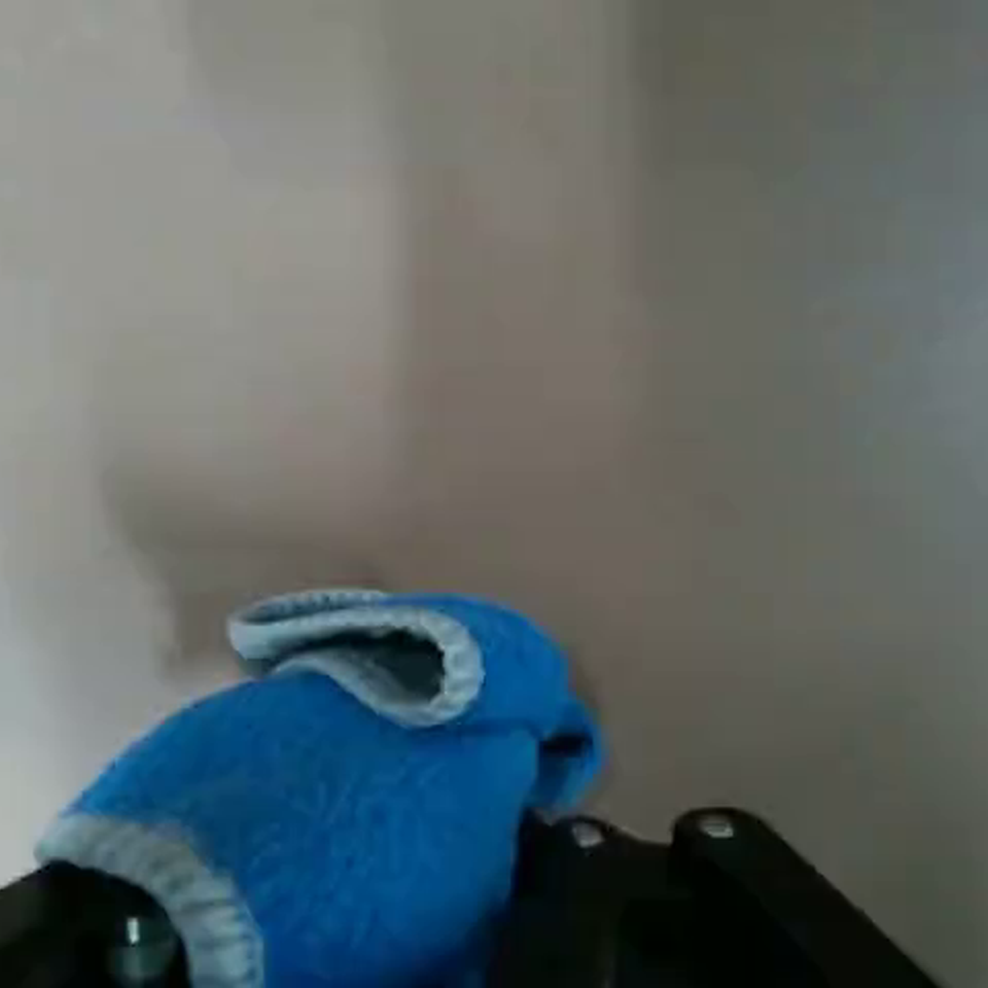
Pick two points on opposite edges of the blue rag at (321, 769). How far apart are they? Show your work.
Real span: about 4.7 cm
Endpoints: (225, 690), (497, 914)
Span in pixels = sqrt((497 - 225)^2 + (914 - 690)^2) = 352 px
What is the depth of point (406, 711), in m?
0.113
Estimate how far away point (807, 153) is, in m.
0.133
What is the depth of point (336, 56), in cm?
12.8
